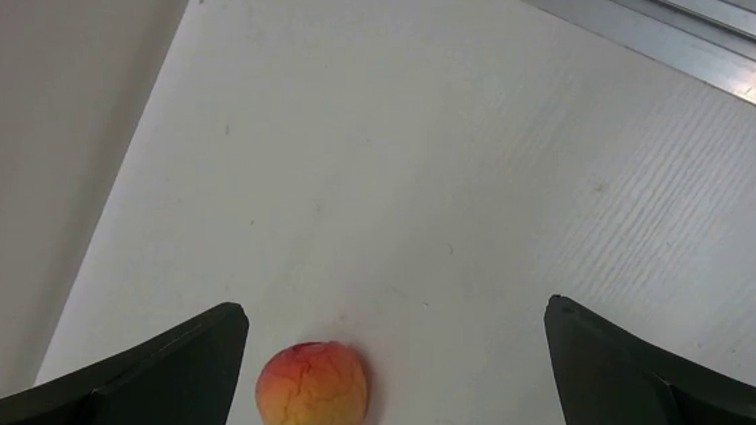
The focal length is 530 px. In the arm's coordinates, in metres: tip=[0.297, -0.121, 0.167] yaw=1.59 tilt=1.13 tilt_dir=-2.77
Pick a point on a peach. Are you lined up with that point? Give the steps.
Peach: pixel (312, 386)
Where the gripper would land, going straight down: (577, 313)
Gap right in the picture ≈ -0.135 m
Gap up in the picture ≈ -0.039 m
Picture right, in the arm's axes = (cos(yaw), sin(yaw)) = (cos(1.59), sin(1.59)) = (-0.019, 1.000)
Picture up, in the arm's axes = (-sin(yaw), cos(yaw)) = (-1.000, -0.019)
Move = gap right × picture right + gap up × picture up = -0.135 × (-0.019, 1.000) + (-0.039) × (-1.000, -0.019) = (0.042, -0.134) m
Target = tip + move = (0.297, -0.121) + (0.042, -0.134) = (0.339, -0.255) m
Length of the move = √(0.042² + (-0.134)²) = 0.140 m
Lined up (within 0.02 m)? 0.140 ≥ 0.02, so no
